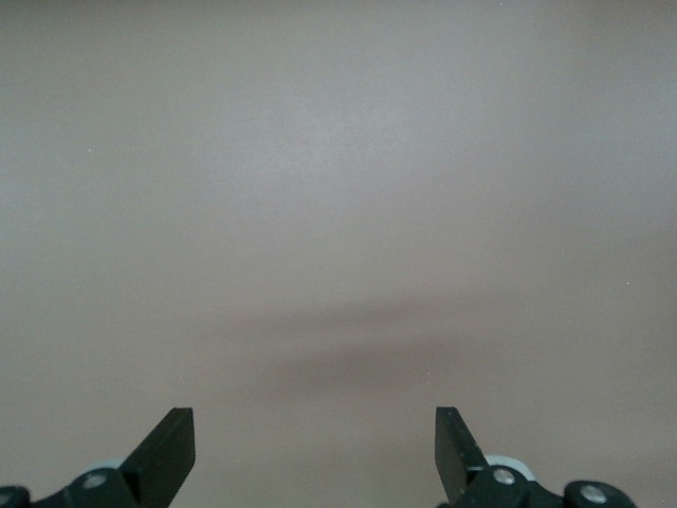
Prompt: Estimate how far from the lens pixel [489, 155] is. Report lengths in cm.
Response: 60.7 centimetres

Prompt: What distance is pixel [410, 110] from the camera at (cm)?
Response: 59.9 centimetres

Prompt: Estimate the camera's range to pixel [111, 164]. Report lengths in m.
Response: 0.609 metres

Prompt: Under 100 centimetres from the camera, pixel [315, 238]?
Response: Yes

